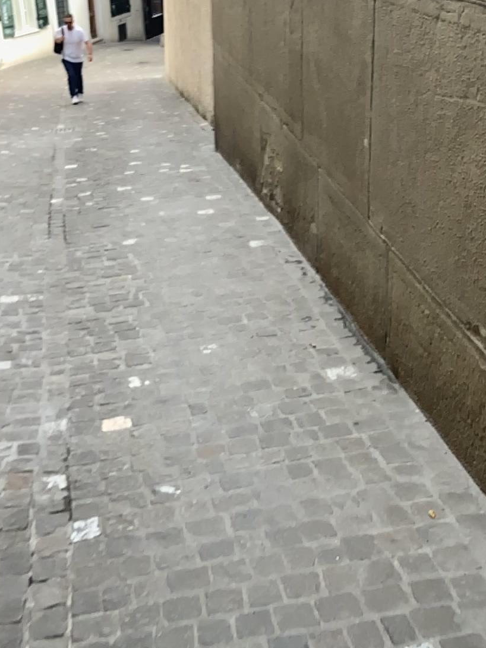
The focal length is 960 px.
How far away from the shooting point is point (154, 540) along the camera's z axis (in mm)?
2624

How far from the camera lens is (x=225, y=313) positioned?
4306 mm

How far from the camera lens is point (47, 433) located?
330 centimetres

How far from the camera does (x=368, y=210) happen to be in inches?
142

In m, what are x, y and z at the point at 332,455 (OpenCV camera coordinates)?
(0.28, 0.41, 2.98)

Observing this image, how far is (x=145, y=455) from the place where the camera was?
3.10 metres

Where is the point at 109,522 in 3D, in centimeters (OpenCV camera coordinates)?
(-38, 56, 273)

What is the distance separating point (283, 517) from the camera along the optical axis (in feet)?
8.73

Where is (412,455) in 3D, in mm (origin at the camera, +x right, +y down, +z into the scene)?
(517, 400, 2924)

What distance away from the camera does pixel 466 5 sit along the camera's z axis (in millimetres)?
2480

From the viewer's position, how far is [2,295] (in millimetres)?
4683

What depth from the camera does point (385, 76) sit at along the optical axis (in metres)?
3.25
